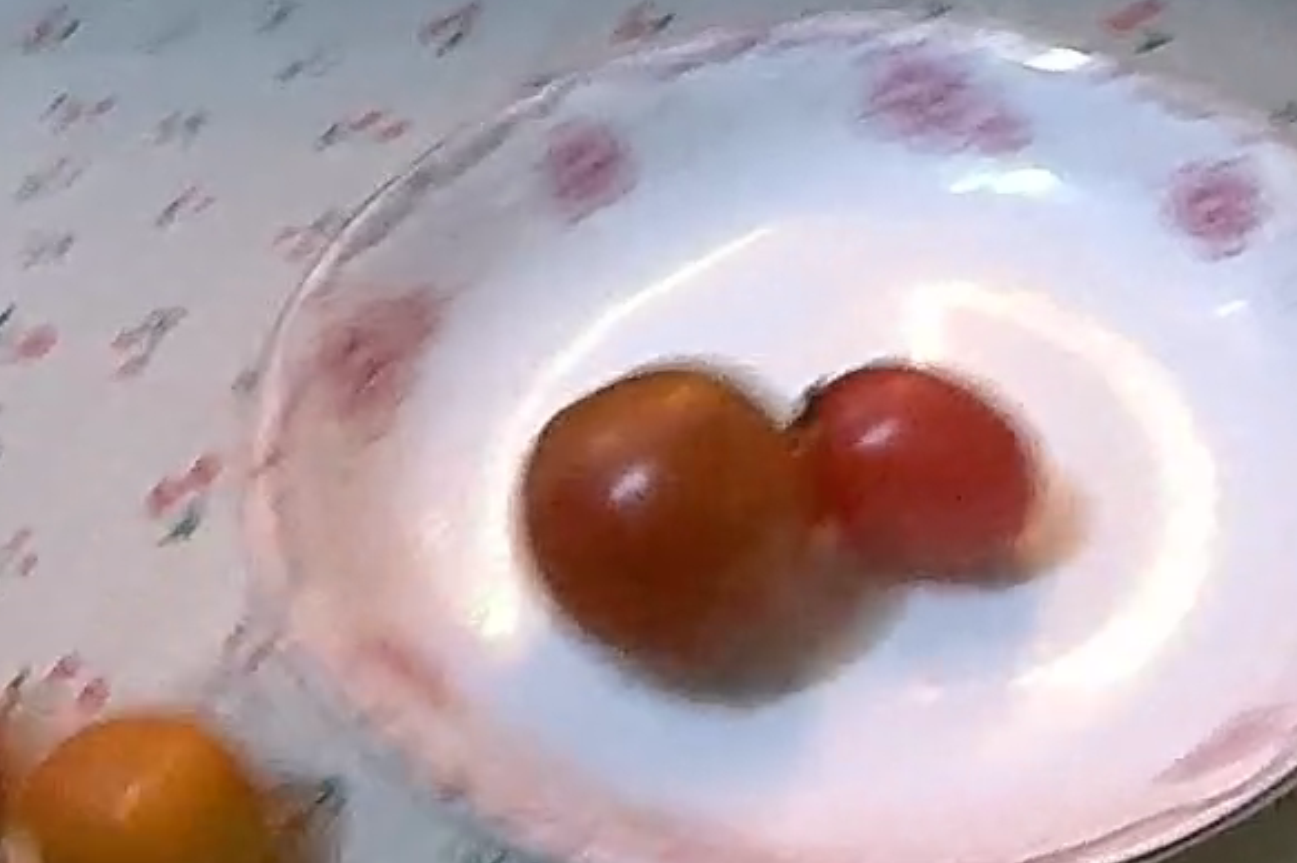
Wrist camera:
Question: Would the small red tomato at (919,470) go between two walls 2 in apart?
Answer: Yes

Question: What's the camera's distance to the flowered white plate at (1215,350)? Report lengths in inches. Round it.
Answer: 10 in

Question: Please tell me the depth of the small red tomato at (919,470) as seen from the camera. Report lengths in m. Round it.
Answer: 0.22 m

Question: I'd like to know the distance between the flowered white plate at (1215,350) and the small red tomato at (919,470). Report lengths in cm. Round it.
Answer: 7 cm

